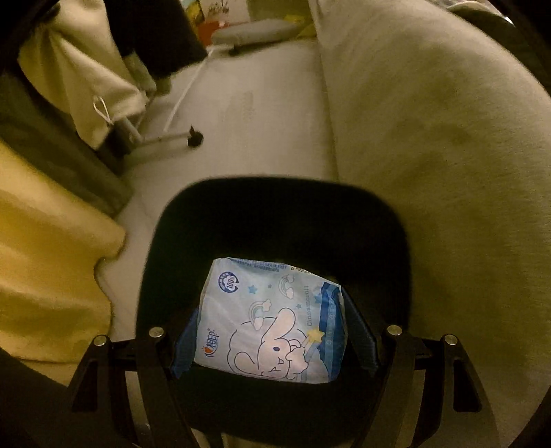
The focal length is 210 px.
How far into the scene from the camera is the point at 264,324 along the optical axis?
9.1cm

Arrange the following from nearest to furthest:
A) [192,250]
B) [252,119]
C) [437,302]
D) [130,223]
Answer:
[437,302], [192,250], [130,223], [252,119]

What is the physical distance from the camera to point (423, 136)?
0.11 m

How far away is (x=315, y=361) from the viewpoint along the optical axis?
8.6cm

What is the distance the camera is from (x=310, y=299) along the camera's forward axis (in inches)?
4.01

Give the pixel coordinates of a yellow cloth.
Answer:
(45, 276)

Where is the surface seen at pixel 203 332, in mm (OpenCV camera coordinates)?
(-33, 46, 86)

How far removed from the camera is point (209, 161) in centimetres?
53.5

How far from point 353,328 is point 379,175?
0.486ft

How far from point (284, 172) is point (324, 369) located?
18.22 inches

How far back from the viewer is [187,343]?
0.07m

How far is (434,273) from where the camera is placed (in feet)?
0.32

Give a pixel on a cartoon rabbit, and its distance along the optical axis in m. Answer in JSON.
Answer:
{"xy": [272, 324], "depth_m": 0.092}

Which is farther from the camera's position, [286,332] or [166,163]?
[166,163]

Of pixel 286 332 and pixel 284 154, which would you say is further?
pixel 284 154

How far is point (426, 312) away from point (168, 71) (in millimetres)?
492

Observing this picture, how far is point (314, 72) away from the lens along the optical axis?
2.066 ft

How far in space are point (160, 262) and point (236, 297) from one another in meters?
0.12

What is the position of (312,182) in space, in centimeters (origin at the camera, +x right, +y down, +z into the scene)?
(3.0, -4.0, 16.6)
